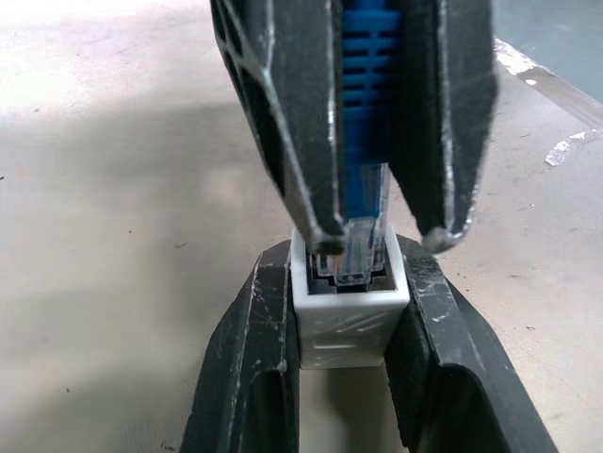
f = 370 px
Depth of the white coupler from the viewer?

7 cm.

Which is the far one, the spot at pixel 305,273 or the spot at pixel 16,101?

The spot at pixel 16,101.

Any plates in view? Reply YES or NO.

NO.

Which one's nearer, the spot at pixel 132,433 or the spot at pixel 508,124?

The spot at pixel 132,433.

